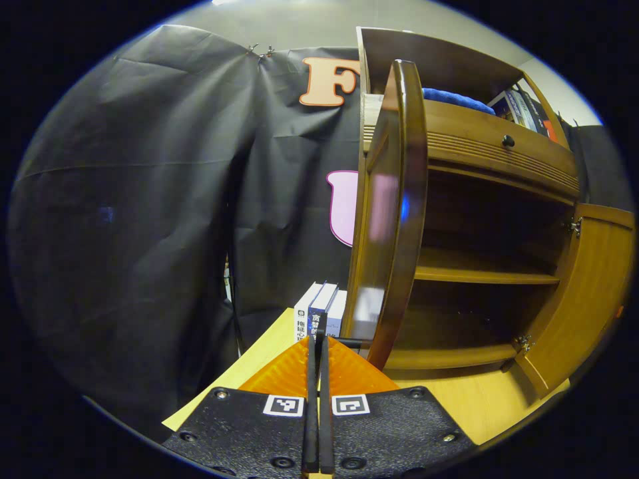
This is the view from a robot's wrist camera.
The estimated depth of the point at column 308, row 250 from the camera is 202 mm.
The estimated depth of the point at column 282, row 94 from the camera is 175 mm.
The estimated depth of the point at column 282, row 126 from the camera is 186 mm.
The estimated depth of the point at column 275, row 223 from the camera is 194 mm.
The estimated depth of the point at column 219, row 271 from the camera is 174 mm.
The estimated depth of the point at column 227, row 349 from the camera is 186 mm.
